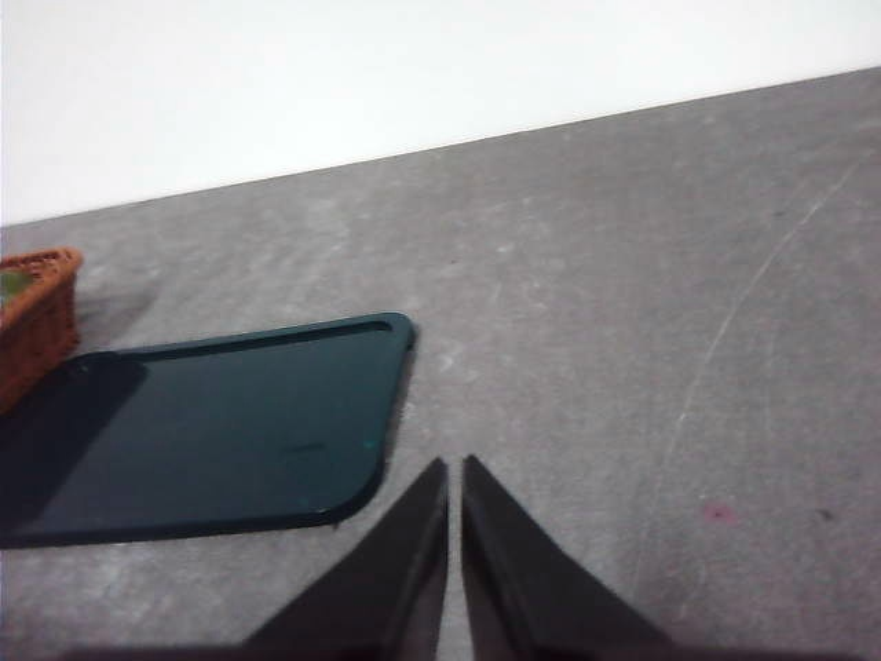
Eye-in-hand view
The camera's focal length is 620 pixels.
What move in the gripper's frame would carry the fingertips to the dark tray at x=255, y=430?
left 10.7cm, down 10.2cm, forward 19.2cm
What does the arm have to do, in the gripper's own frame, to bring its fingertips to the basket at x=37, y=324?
left 28.6cm, down 8.1cm, forward 29.9cm
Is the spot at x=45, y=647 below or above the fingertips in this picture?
below
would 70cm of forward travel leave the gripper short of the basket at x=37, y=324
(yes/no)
no
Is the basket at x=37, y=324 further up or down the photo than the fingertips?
up
